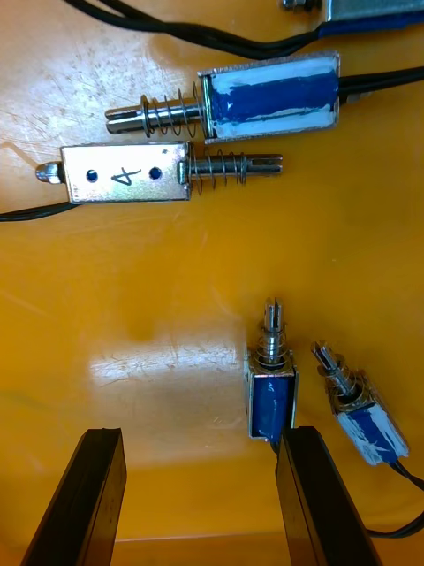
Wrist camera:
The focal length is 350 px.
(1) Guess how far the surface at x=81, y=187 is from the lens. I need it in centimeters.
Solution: Approx. 8.3 centimeters
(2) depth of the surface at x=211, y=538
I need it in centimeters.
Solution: Approx. 16.6 centimeters
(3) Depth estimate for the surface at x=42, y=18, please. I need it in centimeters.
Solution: Approx. 8.1 centimeters
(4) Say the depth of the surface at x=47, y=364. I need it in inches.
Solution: Approx. 5.0 inches
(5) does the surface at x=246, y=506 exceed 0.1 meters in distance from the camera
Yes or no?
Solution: Yes
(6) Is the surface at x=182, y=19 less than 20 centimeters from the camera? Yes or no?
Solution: Yes
